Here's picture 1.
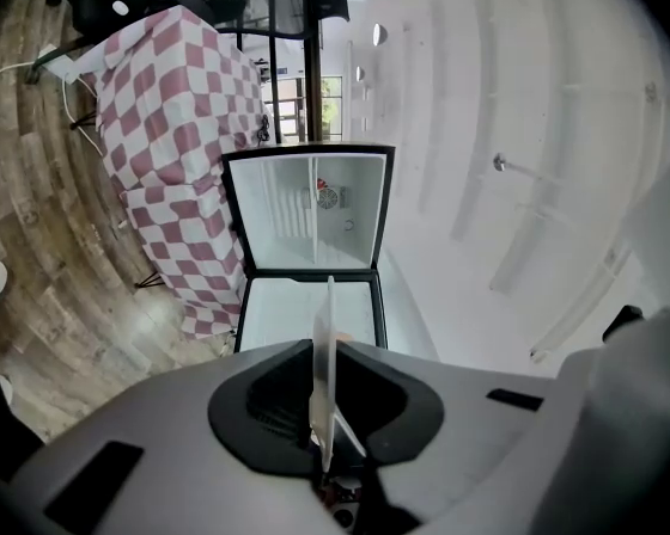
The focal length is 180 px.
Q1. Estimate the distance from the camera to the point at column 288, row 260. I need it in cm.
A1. 66.5 centimeters.

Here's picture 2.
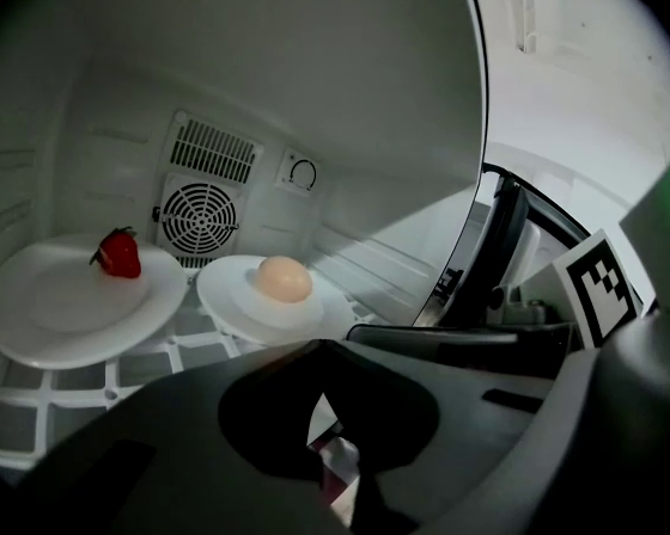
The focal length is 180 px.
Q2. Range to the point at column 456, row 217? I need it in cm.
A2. 17.4 centimeters.

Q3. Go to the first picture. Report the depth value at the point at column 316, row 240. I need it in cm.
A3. 71.3 centimeters.

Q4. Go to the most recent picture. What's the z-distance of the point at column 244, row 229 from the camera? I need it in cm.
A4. 21.3 centimeters.

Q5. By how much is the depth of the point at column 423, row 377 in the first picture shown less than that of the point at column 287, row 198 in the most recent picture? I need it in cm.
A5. 17.0 centimeters.

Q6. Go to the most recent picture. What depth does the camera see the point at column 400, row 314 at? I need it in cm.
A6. 21.4 centimeters.

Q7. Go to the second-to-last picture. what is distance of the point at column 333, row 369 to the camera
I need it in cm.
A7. 9.6 centimeters.

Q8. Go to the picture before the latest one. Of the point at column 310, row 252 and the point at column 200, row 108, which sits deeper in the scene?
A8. The point at column 310, row 252.

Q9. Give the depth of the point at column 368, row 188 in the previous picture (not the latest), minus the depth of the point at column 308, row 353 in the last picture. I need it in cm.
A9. 47.5 centimeters.

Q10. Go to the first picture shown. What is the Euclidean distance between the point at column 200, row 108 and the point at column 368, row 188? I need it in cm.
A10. 53.9 centimeters.

